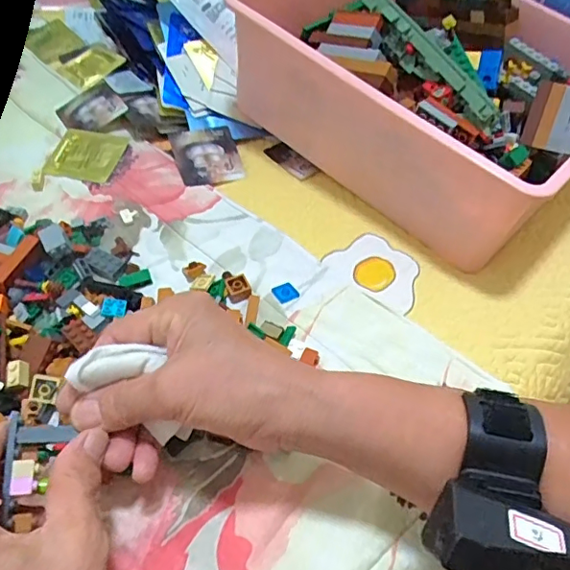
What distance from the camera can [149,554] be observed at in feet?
0.953

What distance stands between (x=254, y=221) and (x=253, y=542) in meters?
0.252

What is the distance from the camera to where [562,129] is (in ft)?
1.329

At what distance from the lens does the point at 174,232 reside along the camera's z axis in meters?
0.447

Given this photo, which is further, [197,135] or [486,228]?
[197,135]

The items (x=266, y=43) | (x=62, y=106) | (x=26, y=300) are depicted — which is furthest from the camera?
(x=62, y=106)

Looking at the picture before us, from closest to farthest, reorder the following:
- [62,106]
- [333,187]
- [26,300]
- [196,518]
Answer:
[196,518]
[26,300]
[333,187]
[62,106]

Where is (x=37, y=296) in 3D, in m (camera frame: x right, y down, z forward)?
(-0.180, 0.009, 0.393)

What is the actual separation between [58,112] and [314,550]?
1.550 feet

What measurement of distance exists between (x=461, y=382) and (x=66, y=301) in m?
0.282

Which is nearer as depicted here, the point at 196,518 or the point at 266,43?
the point at 196,518

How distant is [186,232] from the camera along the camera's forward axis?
1.468ft

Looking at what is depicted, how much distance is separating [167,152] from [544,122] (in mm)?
330

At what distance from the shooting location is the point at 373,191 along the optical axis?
1.519 feet

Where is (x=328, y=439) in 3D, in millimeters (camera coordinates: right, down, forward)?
(21, 73, 254)

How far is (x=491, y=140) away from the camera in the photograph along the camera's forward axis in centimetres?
40.9

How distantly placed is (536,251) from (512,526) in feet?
0.961

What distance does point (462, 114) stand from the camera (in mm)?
406

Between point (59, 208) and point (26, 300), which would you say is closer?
point (26, 300)

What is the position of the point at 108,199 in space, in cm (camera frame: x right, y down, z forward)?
(-15.4, -7.5, 47.0)

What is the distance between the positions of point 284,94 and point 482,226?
0.203m

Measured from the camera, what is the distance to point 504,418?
0.831 feet

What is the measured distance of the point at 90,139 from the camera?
51.4 cm
